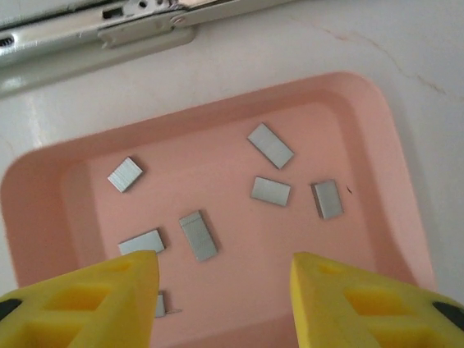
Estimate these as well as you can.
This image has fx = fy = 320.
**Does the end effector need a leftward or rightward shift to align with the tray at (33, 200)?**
Left

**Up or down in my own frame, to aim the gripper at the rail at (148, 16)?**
Up

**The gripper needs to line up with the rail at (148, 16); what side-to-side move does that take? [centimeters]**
3.8 cm left

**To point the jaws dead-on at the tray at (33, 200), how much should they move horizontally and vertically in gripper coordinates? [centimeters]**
9.5 cm left, 2.2 cm down

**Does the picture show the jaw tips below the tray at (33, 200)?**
Yes

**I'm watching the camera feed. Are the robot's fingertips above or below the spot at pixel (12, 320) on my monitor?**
Above

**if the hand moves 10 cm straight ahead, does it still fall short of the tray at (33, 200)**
No

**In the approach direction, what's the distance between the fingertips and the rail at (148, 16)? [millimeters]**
102 mm

